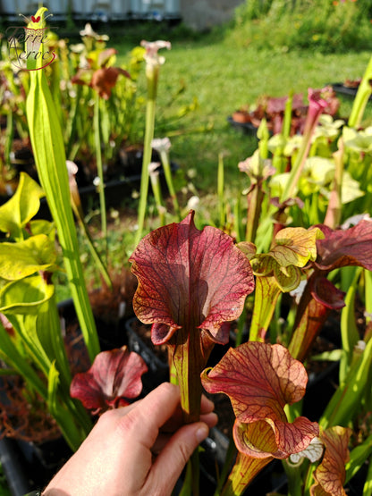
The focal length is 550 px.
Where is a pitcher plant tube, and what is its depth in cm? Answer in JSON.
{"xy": [189, 297], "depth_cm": 47.9}
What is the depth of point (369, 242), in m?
0.520
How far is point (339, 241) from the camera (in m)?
0.539
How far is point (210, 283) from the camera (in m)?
0.478
